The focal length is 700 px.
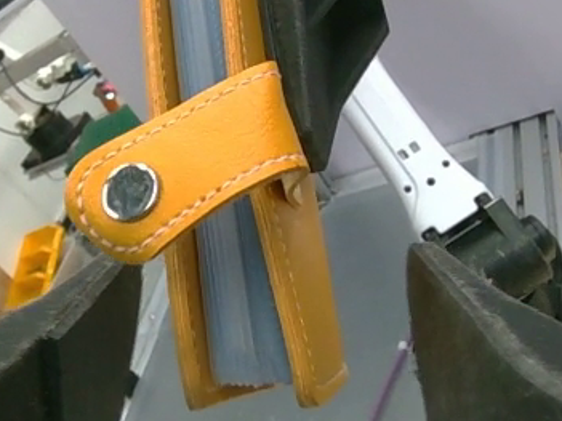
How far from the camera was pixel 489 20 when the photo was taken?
71.2 cm

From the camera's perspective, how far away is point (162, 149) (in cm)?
12.1

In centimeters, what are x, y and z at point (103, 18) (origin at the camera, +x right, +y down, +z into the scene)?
(-23.8, -25.8, 92.1)

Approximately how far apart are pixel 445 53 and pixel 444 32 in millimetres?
26

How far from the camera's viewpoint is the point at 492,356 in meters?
0.09

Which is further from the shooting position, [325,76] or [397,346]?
[397,346]

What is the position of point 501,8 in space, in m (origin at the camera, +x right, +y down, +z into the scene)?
(0.226, -0.206, 0.701)

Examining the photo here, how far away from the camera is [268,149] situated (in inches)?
5.17

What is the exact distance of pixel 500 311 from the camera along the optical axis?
0.10 m

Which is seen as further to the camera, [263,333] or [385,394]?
[385,394]

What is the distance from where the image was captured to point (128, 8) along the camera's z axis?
35.31 inches

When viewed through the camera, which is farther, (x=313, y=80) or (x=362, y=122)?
(x=362, y=122)

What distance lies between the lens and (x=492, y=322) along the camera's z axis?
0.320ft

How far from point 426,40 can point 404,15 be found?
39 mm

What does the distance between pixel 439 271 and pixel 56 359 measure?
6.6 centimetres

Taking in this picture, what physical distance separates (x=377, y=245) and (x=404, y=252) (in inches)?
1.58

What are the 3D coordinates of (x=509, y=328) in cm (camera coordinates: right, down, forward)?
(3.1, 1.6, 9.6)

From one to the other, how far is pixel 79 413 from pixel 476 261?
17.00 inches

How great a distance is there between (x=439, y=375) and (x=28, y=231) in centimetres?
333.9

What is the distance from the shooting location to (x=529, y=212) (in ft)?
2.29

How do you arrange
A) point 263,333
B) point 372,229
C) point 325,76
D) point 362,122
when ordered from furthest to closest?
point 372,229
point 362,122
point 325,76
point 263,333

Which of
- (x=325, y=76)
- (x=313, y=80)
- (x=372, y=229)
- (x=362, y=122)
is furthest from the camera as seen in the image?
(x=372, y=229)

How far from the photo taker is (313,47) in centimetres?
17.2
